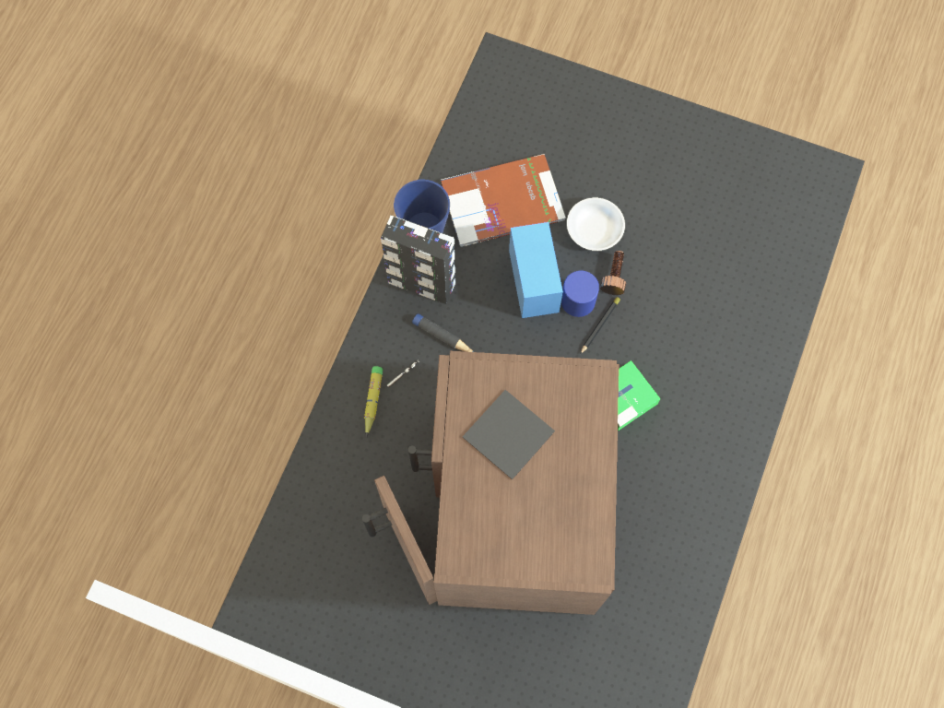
Which is nearer to the camera, would you say: the cup seen at column 423, row 204 or pixel column 508, row 582? Return JSON.
Answer:
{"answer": "pixel column 508, row 582"}
Which is nearer to the camera, would you say: the marker seen at column 440, row 333 or pixel column 569, row 416? Return JSON.
Answer:
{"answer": "pixel column 569, row 416"}
Which is nearer to the camera, would you say: pixel column 586, row 286 or pixel column 464, row 442? Return JSON.
Answer:
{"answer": "pixel column 464, row 442"}
Let me know the depth of the pencil seen at column 600, row 324. Answer in m. Return JSON.
Answer:
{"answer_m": 1.84}
I want to know how far the cup seen at column 423, row 204 is from the pencil seen at column 600, row 324. Answer in m. Return JSON.
Answer:
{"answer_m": 0.34}
I want to know how far the marker seen at column 440, row 333 is from the bowl seen at column 595, row 224. Answer in m. Return JSON.
Answer:
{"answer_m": 0.31}
what is distance between pixel column 464, row 442 and pixel column 508, row 582
Answer in m. Return JSON.
Answer:
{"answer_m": 0.19}
